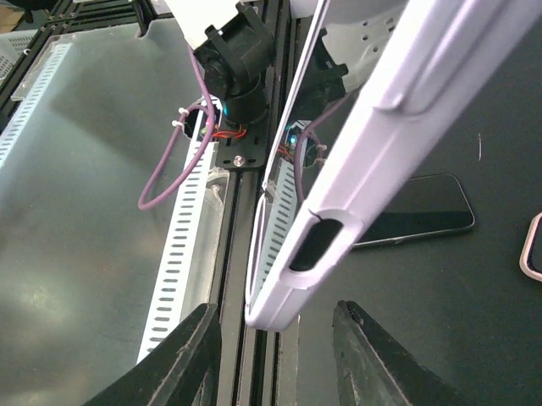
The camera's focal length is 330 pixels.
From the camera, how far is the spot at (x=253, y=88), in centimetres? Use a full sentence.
The spot at (x=253, y=88) sits 42.8 centimetres from the camera.
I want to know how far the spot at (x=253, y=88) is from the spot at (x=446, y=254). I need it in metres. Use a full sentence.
Taking depth into account, the spot at (x=253, y=88) and the spot at (x=446, y=254) are 0.301 metres apart.
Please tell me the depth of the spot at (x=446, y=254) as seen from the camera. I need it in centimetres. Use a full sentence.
The spot at (x=446, y=254) is at a depth of 35.0 centimetres.
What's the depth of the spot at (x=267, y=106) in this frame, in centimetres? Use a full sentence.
The distance from the camera to the spot at (x=267, y=106) is 47.8 centimetres.
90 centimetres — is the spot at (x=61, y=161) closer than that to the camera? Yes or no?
yes
